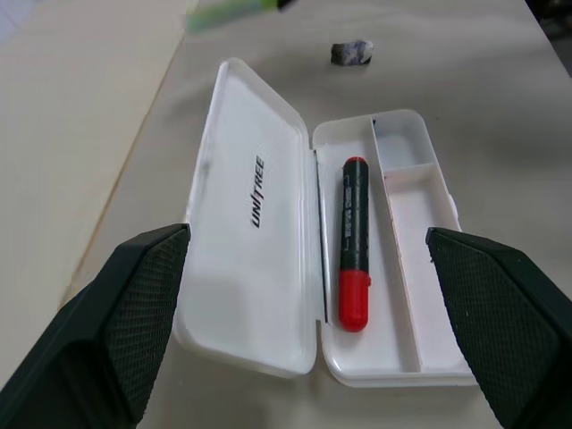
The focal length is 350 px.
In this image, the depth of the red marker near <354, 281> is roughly 19.4 cm.
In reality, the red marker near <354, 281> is 1.5 cm wide.
